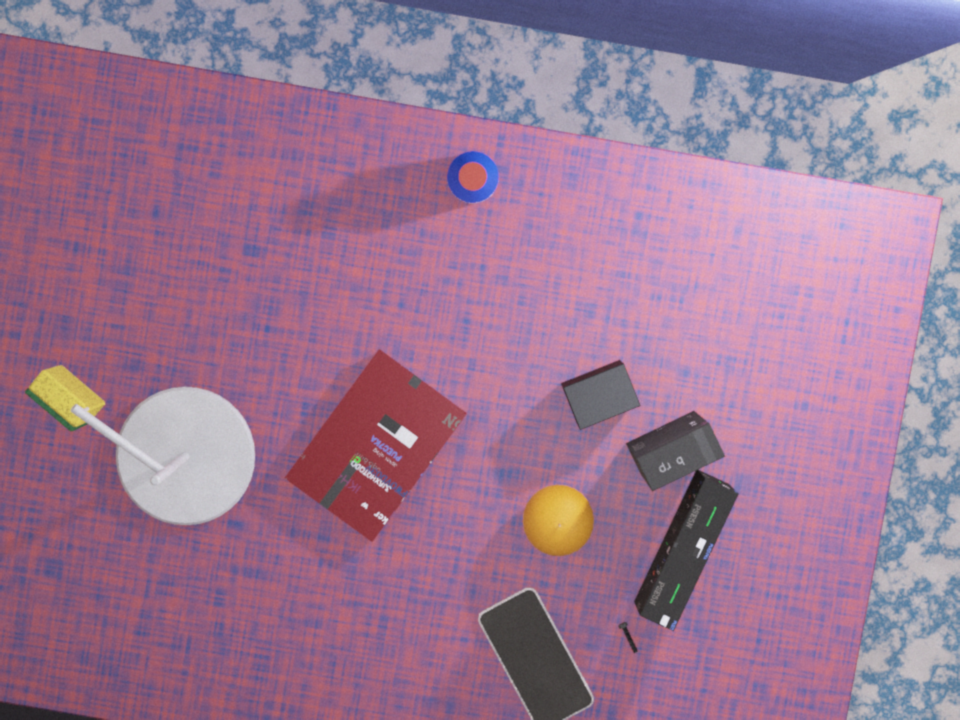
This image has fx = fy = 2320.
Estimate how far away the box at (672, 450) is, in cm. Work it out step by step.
True span: about 8.7 cm
Edges: (638, 467), (713, 431)
Span in pixels = sqrt((713 - 638)^2 + (467 - 431)^2) = 83 px
Distance = focal length * true span / span in pixels = 2320 * 8.7 / 83 = 243.2 cm
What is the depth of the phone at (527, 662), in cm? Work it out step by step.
True span: about 7.3 cm
Edges: (507, 674), (564, 643)
Span in pixels = sqrt((564 - 507)^2 + (674 - 643)^2) = 65 px
Distance = focal length * true span / span in pixels = 2320 * 7.3 / 65 = 260.6 cm
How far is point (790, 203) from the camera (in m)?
2.580
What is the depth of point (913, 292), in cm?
258.7
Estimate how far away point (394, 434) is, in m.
2.567
